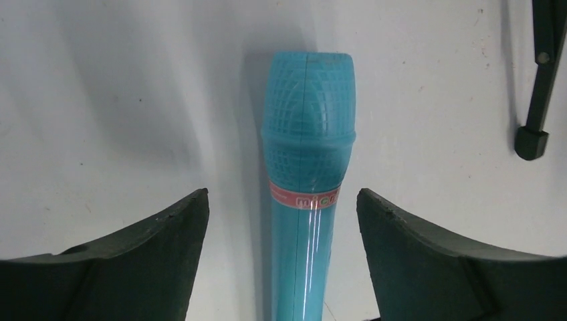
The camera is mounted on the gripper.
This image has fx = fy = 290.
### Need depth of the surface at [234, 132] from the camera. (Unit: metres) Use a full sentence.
The camera is separated from the surface at [234, 132] by 0.16 m.

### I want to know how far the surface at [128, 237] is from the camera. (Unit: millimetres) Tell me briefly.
The surface at [128, 237] is at a depth of 86 mm.

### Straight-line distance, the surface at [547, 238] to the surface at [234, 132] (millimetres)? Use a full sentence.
The vector from the surface at [547, 238] to the surface at [234, 132] has a length of 257 mm.

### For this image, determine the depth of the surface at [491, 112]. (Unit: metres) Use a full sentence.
The distance from the camera to the surface at [491, 112] is 0.18 m.

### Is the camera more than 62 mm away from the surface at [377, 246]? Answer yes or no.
yes

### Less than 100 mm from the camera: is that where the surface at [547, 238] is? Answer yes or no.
no

